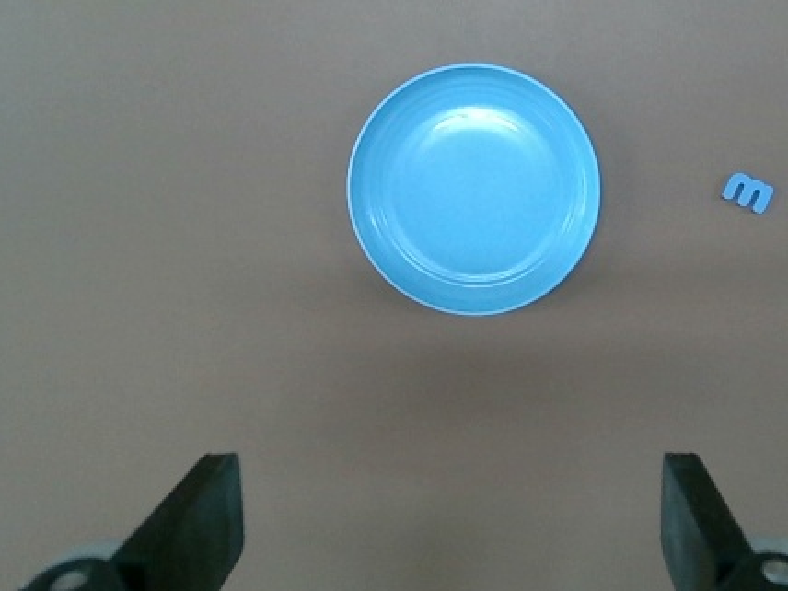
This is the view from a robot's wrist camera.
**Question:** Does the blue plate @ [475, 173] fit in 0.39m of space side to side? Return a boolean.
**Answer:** True

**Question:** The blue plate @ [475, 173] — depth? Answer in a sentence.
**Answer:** The depth is 0.572m.

